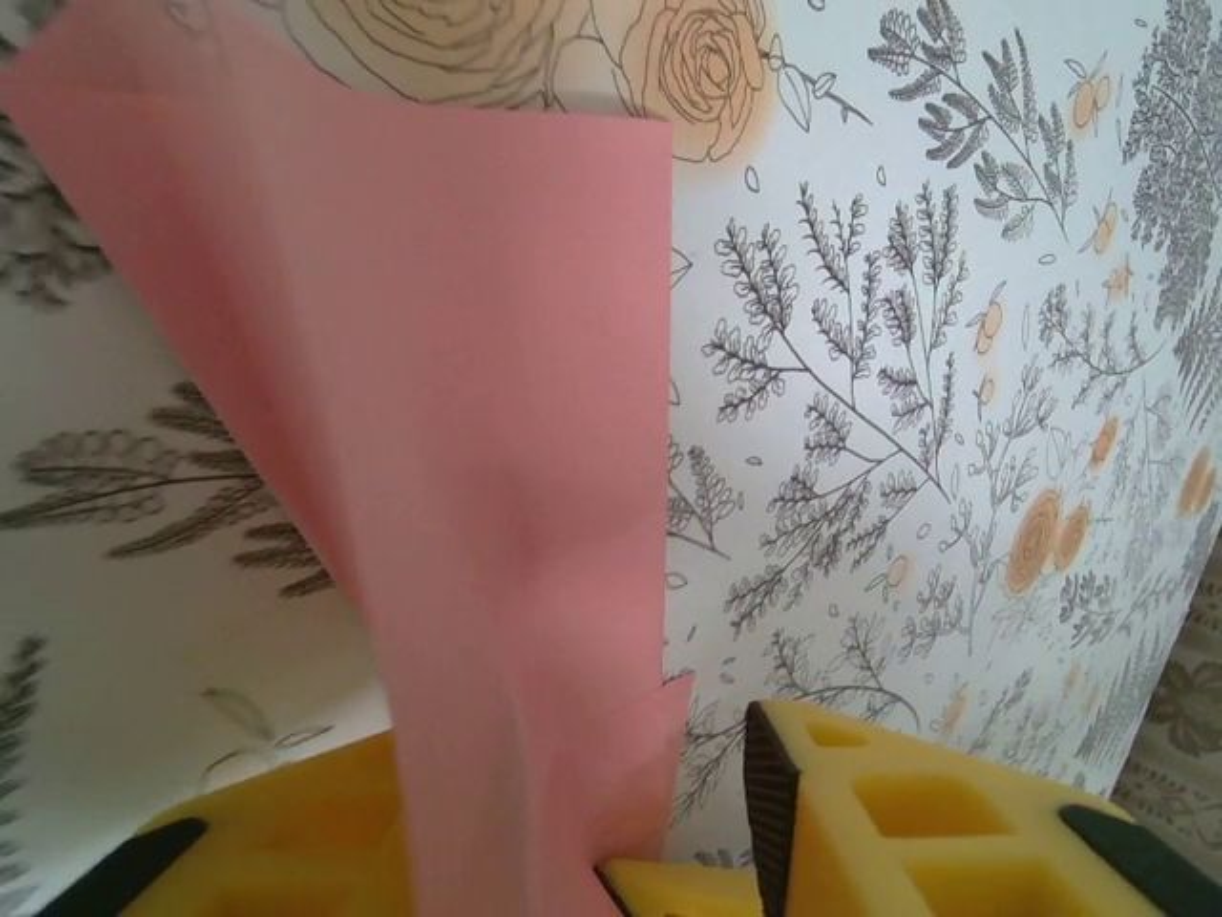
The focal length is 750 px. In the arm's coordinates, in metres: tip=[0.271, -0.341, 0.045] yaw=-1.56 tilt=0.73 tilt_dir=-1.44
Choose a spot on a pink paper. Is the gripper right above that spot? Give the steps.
Pink paper: pixel (413, 297)
Spot straight below the gripper: (513, 641)
Error right in the picture ≈ -0.009 m
Error up in the picture ≈ 0.053 m
Picture right, in the arm's axes = (cos(yaw), sin(yaw)) = (cos(-1.56), sin(-1.56)) = (0.011, -1.000)
Picture up, in the arm's axes = (-sin(yaw), cos(yaw)) = (1.000, 0.011)
Move = error right × picture right + error up × picture up = -0.009 × (0.011, -1.000) + 0.053 × (1.000, 0.011) = (0.053, 0.010) m
Goal = tip + move = (0.271, -0.341) + (0.053, 0.010) = (0.324, -0.331) m
Distance to move = √(0.053² + 0.010²) = 0.054 m
Lined up (within 0.02 m)? 0.054 ≥ 0.02, so no
